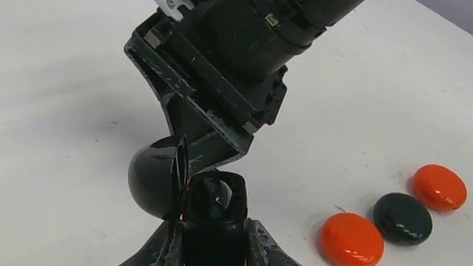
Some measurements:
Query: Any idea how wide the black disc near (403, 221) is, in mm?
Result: about 48 millimetres
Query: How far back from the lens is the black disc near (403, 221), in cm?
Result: about 33.2 centimetres
